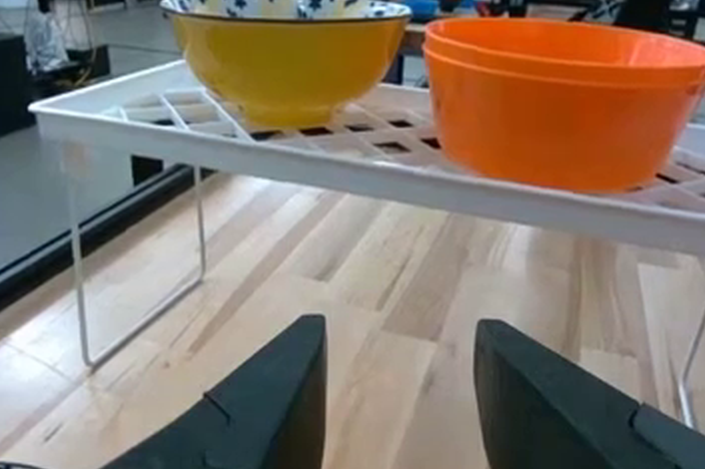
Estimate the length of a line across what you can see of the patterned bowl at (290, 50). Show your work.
True span ≈ 9.7 cm
Edges: (184, 56), (390, 63)
Span in the image = √((390 - 184)² + (63 - 56)²) = 206 px
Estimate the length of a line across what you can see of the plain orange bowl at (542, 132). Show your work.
True span ≈ 9.7 cm
Edges: (434, 108), (673, 142)
Span in the image = √((673 - 434)² + (142 - 108)²) = 241 px
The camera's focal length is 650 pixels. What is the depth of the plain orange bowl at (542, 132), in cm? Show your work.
Distance = focal length × true span / span in the image = 650 × 9.7 / 241 = 26.2 cm
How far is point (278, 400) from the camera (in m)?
0.073
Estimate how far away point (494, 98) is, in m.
0.247
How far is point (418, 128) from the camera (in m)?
0.348
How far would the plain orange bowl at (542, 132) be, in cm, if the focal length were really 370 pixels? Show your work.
Distance = focal length × true span / span in the image = 370 × 9.7 / 241 = 14.9 cm
